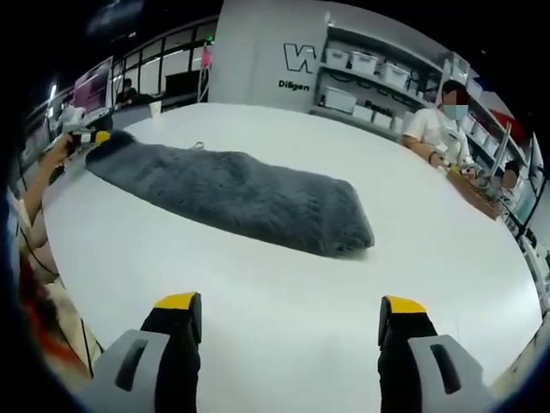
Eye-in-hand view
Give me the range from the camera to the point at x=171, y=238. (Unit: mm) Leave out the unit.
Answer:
181
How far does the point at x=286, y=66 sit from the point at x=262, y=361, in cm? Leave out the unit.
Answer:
294.5
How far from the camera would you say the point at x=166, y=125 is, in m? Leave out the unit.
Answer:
0.557
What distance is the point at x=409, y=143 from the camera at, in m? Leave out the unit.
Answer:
0.901
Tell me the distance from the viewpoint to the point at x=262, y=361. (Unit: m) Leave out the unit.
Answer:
0.106
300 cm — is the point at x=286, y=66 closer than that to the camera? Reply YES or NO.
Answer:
YES.
